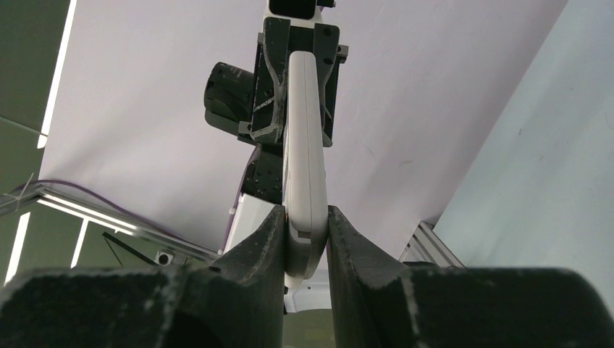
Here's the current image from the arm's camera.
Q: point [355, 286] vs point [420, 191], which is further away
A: point [420, 191]
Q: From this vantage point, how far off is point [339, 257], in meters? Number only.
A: 0.089
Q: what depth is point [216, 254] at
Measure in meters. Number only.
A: 0.807
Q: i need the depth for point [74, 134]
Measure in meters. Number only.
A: 0.722
